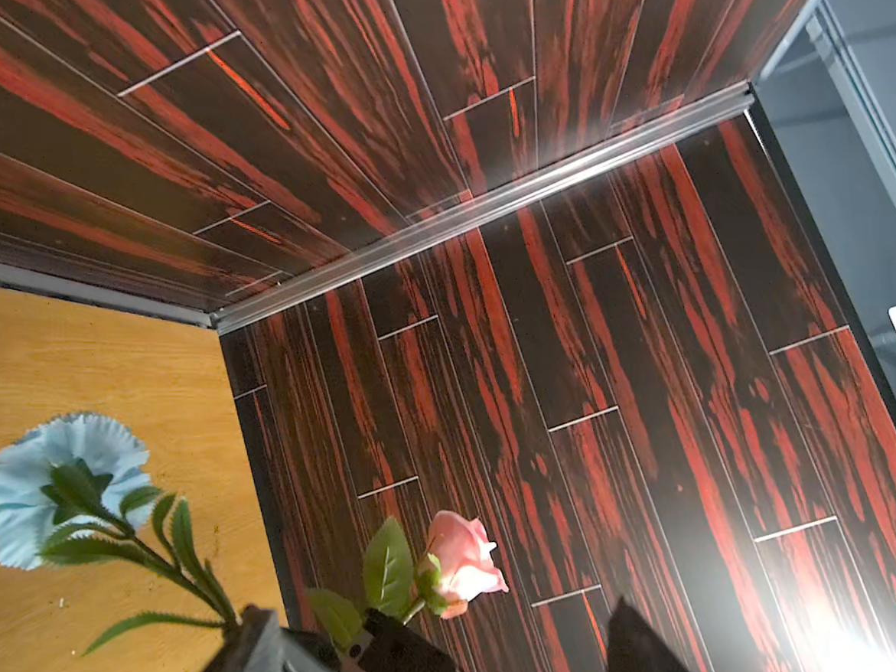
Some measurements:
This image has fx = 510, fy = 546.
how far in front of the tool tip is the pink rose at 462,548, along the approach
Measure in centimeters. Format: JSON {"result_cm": 18.3}
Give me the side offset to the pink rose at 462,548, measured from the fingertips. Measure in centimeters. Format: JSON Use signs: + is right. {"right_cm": 2.0}
